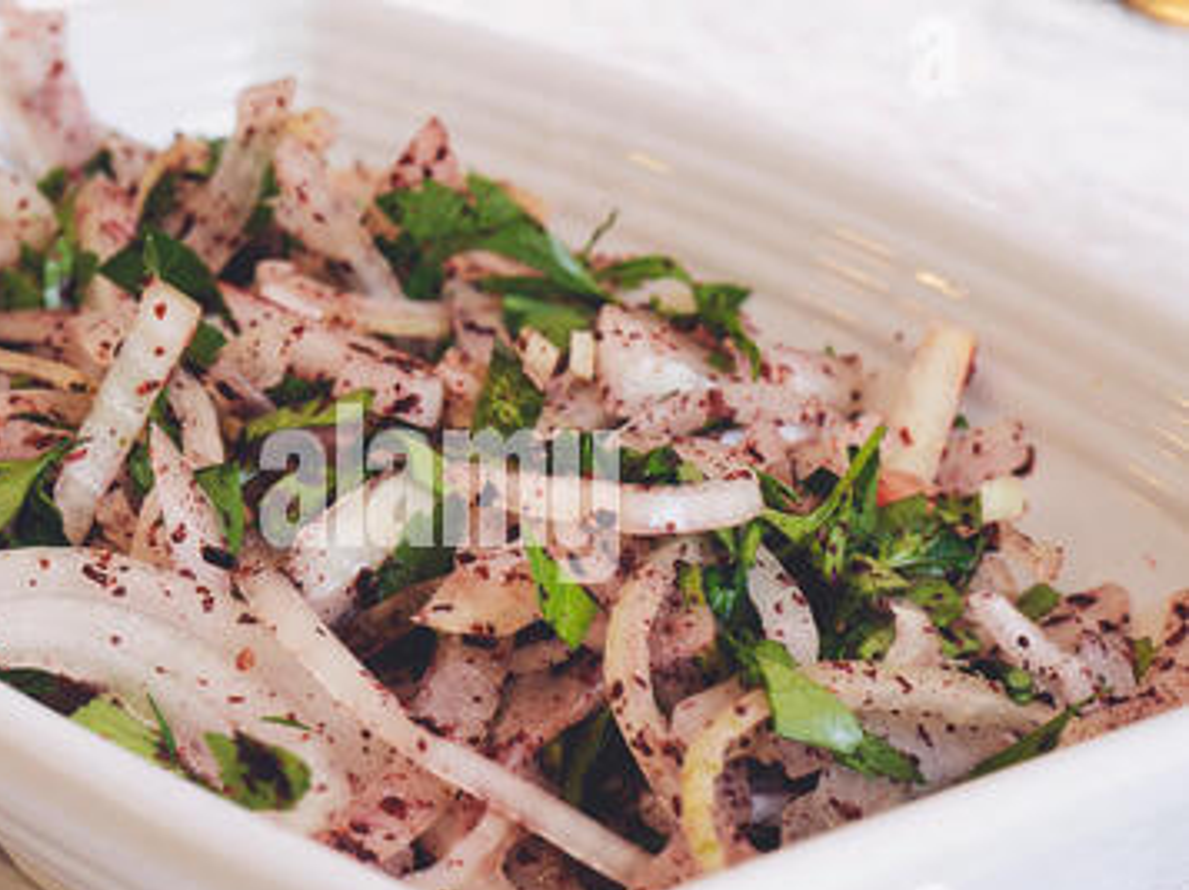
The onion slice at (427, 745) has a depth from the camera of 315 mm.
